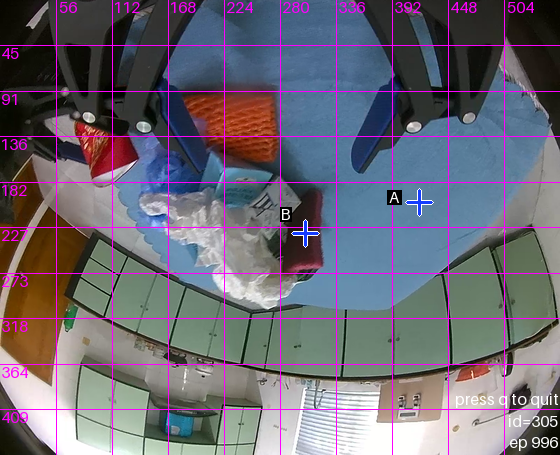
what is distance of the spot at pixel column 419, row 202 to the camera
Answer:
It's roughly 20.7 cm from the lens.
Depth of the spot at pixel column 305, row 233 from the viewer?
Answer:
19.7 cm from the camera.
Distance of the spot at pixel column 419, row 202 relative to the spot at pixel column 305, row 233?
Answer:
Roughly 14.0 cm in a straight line.
